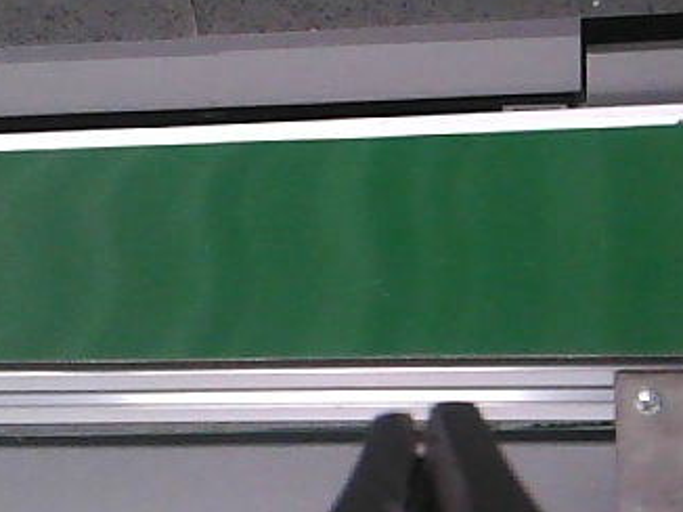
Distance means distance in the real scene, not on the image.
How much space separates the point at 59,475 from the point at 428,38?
31.9 centimetres

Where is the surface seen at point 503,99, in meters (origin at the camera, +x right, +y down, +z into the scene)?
(0.095, -0.092, 0.594)

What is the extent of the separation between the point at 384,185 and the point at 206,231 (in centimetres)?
6.8

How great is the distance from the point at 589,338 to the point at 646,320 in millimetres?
19

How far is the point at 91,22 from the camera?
0.598 m

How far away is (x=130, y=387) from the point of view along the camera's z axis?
1.044 feet

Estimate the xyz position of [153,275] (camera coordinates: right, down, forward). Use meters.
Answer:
(-0.063, 0.007, 0.356)

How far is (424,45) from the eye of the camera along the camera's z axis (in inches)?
22.97

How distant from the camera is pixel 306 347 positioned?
1.015 ft

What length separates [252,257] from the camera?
14.09 inches

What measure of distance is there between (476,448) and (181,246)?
0.278 metres

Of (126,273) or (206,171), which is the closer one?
(126,273)

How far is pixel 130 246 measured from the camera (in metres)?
0.375

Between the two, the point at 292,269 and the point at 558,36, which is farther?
the point at 558,36

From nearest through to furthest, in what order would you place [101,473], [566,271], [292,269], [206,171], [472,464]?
[472,464], [566,271], [292,269], [101,473], [206,171]

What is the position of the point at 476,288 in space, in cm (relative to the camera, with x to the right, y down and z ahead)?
(4.3, 1.0, 32.3)

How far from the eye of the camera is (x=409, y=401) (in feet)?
0.986

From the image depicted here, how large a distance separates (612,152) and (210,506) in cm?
19.5

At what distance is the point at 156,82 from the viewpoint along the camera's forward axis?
628 mm

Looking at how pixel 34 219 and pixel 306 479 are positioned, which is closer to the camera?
pixel 306 479

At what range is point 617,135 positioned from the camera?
396mm

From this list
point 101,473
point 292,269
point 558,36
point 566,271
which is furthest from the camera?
point 558,36

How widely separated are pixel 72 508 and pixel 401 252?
0.473 ft
